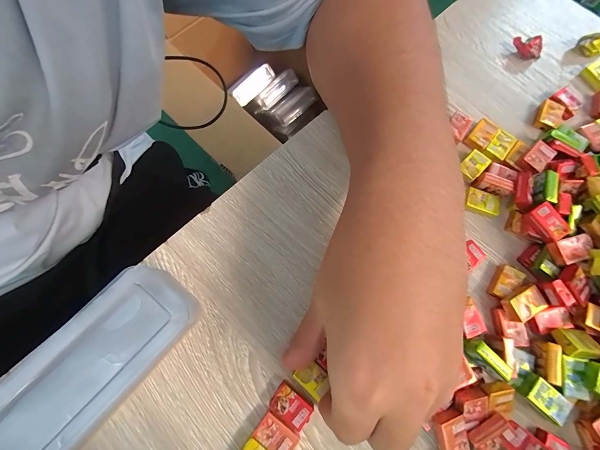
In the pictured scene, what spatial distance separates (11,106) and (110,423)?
0.213 meters

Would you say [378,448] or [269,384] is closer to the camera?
[378,448]

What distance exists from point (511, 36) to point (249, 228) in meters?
0.326

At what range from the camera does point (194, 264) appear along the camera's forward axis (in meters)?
0.203

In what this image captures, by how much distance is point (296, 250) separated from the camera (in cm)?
21.1

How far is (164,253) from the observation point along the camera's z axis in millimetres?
204

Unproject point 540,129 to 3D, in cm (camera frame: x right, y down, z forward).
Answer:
(21.6, -8.6, 24.5)

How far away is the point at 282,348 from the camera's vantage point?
19.1 cm

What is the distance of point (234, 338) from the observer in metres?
0.191

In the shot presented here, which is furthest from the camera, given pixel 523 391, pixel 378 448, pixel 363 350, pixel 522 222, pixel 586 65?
pixel 586 65

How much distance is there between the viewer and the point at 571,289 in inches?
7.31

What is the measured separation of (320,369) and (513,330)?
0.454ft

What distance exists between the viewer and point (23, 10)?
14.6cm

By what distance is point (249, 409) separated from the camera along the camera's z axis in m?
0.180

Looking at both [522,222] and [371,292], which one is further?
[522,222]

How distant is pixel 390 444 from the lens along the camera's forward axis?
0.426ft

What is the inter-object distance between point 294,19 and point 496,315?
0.940ft

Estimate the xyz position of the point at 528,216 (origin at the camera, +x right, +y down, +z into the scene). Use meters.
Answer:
(0.169, -0.006, 0.203)

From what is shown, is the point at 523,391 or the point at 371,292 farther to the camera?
the point at 523,391

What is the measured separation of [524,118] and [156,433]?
0.387 m

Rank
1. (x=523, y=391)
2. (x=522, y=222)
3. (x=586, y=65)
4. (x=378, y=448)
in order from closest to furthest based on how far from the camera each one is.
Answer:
(x=378, y=448)
(x=523, y=391)
(x=522, y=222)
(x=586, y=65)

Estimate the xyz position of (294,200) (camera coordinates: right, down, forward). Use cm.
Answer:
(-0.5, -2.0, 22.2)

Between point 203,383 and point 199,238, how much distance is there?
100mm
